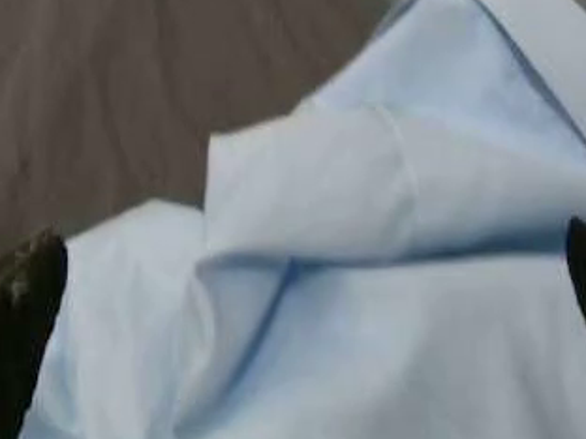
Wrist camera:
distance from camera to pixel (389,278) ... 213 mm
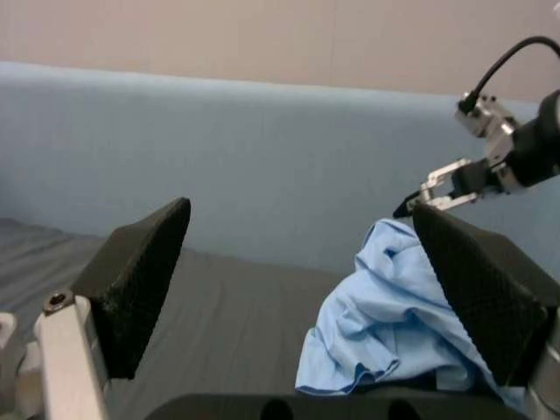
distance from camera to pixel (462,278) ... 97 mm
